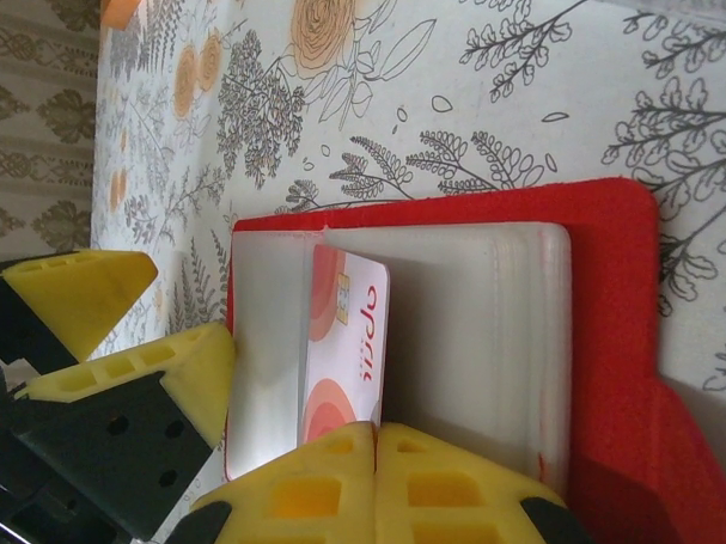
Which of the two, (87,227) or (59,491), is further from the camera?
(87,227)

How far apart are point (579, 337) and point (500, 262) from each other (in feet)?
0.056

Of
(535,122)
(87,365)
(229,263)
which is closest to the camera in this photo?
(535,122)

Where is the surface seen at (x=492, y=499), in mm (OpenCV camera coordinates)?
(18, 31, 64)

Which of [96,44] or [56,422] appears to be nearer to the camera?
[56,422]

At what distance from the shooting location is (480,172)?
0.310ft

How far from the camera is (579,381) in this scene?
0.238 ft

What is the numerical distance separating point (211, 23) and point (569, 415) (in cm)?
23.8

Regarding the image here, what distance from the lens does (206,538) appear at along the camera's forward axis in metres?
0.057

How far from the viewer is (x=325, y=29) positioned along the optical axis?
5.64 inches

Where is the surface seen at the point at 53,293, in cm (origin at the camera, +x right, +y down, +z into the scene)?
(-14.7, 1.0, 22.1)

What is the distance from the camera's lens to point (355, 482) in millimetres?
68

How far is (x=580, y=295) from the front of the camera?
7.3 centimetres

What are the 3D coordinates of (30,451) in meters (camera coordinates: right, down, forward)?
(-0.089, 0.048, 0.124)

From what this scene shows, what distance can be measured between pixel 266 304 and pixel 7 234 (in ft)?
1.881

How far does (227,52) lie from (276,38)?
5.1cm

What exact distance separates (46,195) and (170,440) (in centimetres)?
57.4

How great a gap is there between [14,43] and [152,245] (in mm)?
450

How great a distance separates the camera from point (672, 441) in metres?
0.062

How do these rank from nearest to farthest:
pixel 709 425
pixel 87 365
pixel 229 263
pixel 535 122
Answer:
pixel 709 425, pixel 535 122, pixel 87 365, pixel 229 263

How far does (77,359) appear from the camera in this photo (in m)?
0.236

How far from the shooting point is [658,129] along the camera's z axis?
0.223 ft

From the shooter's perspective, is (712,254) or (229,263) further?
(229,263)
